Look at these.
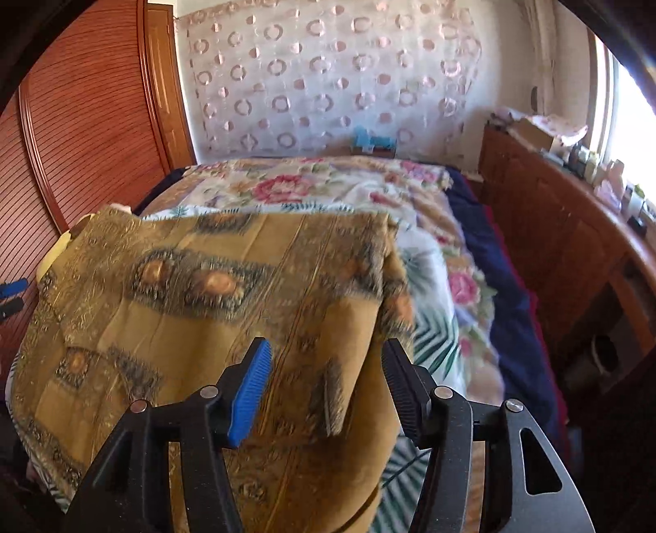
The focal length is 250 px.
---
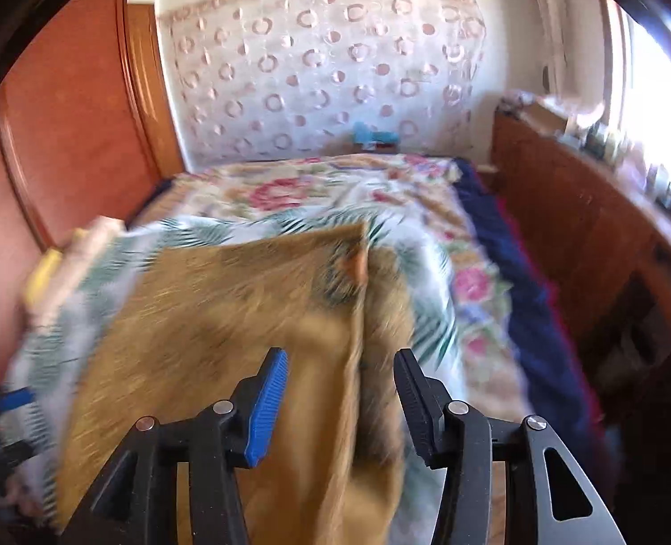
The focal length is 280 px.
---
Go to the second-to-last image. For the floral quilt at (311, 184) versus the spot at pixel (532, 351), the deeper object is the floral quilt at (311, 184).
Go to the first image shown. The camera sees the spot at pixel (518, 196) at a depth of 1.121 metres.
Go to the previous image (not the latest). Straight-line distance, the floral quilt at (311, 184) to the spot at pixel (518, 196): 1.213 metres.
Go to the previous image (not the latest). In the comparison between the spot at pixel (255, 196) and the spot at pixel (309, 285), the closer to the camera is the spot at pixel (309, 285).
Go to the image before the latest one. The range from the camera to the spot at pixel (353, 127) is 1.624 metres.
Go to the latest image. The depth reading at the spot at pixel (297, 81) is 1.528 metres.
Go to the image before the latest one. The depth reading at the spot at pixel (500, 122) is 1.202 metres.
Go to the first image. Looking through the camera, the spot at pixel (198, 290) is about 0.204 metres away.
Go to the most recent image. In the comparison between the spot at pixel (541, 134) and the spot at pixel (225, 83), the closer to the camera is the spot at pixel (541, 134).
